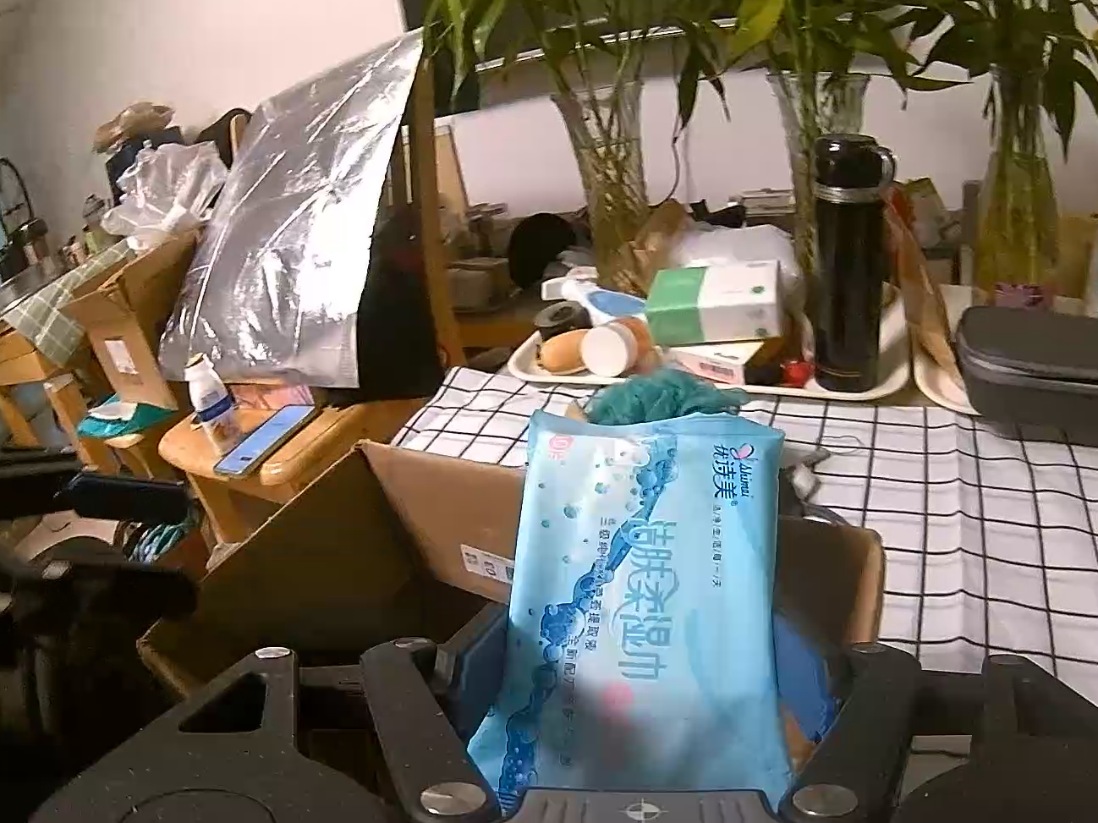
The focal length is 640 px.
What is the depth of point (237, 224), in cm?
82.5
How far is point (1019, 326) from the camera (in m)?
0.51
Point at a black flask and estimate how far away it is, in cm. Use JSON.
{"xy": [854, 166], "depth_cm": 46.5}
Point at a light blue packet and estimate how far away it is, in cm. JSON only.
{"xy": [639, 647], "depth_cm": 12.4}
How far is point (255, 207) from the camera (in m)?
0.82
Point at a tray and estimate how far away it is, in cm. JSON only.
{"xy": [892, 361], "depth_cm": 61.0}
